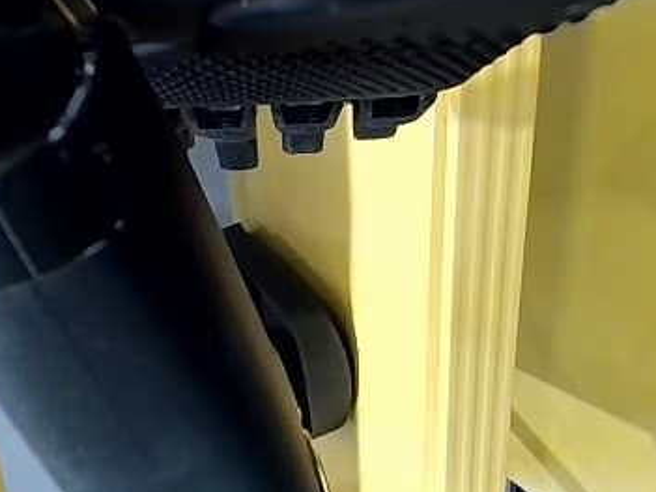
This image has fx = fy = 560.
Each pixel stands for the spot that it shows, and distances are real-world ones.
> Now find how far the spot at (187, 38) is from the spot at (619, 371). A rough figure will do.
72 cm
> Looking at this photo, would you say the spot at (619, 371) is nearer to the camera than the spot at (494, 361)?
No
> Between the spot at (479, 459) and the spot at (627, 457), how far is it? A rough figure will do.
46 cm
